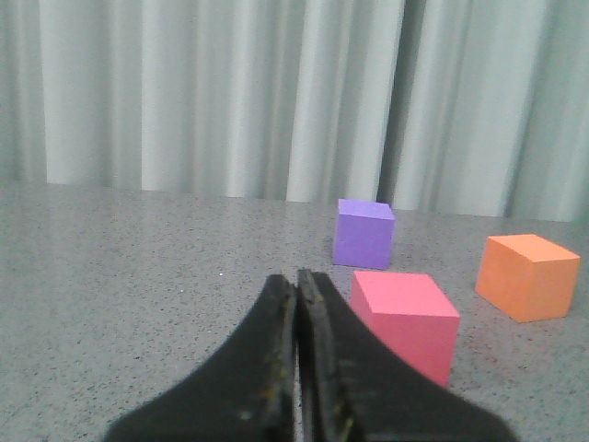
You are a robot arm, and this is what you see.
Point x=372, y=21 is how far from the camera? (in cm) Roughly 66.6 cm
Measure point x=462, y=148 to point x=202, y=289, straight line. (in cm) Roughly 50.0 cm
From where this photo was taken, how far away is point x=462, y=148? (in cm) Roughly 73.2 cm
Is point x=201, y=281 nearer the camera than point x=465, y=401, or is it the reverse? Point x=465, y=401
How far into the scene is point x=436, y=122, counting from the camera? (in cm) Roughly 71.1 cm
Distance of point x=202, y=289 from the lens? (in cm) Roughly 42.4 cm
